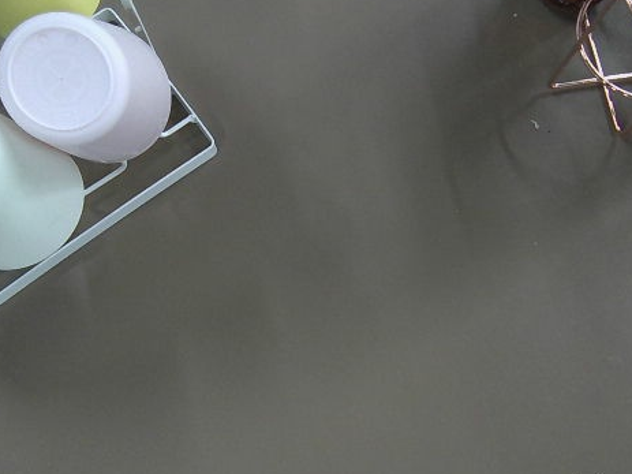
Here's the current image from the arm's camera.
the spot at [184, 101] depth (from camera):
0.444 m
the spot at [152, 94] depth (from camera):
0.322 m
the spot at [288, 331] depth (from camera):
0.416 m
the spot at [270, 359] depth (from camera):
0.411 m
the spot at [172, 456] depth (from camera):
0.395 m
